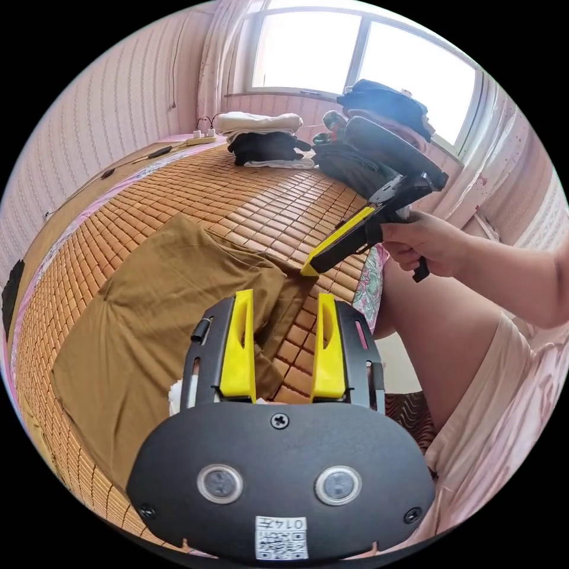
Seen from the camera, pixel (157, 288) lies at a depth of 22 centimetres.
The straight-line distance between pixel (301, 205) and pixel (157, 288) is 35 centimetres.
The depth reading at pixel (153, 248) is 26 centimetres.
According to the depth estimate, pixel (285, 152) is 48 centimetres from the camera.
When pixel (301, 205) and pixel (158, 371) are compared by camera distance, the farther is pixel (301, 205).
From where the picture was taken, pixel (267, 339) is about 20 centimetres away.
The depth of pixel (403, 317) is 25 centimetres.
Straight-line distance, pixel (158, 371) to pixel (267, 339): 15 centimetres.
